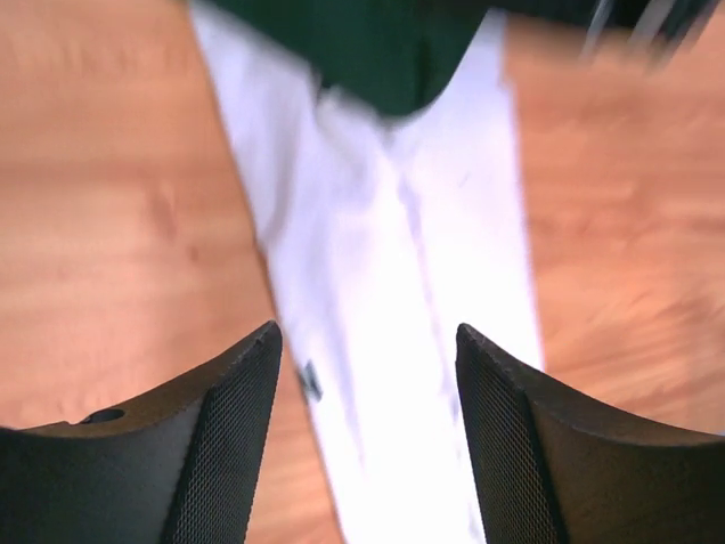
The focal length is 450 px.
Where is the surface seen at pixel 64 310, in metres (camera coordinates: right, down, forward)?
(-0.182, 0.024, 0.272)

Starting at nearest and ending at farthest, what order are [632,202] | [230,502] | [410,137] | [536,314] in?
[230,502] → [410,137] → [536,314] → [632,202]

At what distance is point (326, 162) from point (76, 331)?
19.6 cm

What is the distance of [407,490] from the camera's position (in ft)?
1.218

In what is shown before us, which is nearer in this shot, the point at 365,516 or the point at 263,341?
the point at 263,341

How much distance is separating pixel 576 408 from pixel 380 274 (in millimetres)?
268

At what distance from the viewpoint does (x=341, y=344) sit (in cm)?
33.9

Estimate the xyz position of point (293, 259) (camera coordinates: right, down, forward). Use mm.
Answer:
(-49, -9, 321)

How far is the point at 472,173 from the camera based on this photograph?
369 mm

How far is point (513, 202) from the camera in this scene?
387mm

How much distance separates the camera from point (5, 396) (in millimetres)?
264

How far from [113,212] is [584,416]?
0.938 feet

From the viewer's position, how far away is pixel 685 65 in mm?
454

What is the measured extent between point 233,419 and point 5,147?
0.256m

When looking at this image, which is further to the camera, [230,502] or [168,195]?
[168,195]

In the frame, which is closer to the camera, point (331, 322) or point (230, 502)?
point (230, 502)

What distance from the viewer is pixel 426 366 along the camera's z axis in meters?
0.368

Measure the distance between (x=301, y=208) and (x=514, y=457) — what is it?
25.6 cm

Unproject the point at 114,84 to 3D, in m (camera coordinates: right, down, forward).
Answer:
(-0.151, -0.114, 0.272)

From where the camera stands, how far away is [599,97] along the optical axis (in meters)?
0.414

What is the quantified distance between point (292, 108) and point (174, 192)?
3.79 inches

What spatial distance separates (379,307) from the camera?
34.8 cm

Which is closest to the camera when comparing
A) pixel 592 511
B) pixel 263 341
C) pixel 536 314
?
pixel 592 511
